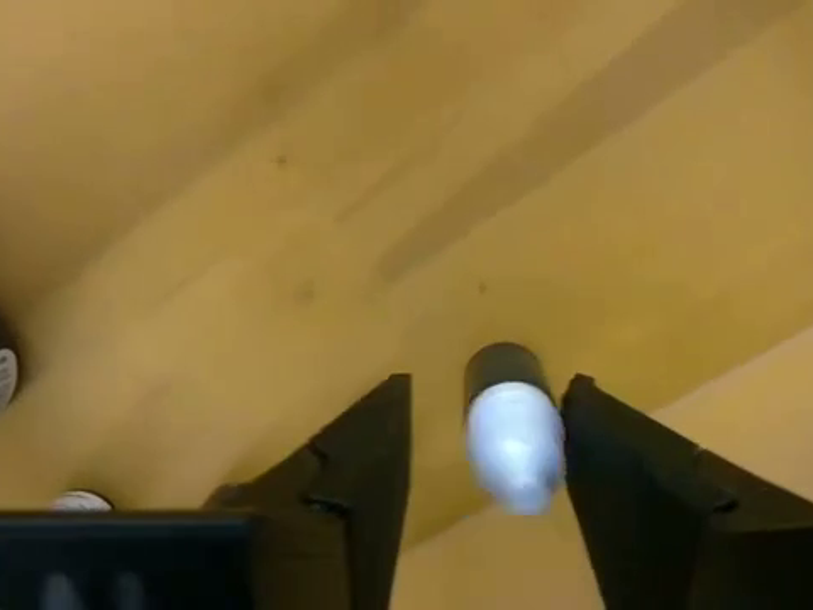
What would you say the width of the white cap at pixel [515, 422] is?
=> 0.017 meters
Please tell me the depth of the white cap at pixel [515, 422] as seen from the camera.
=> 0.096 meters
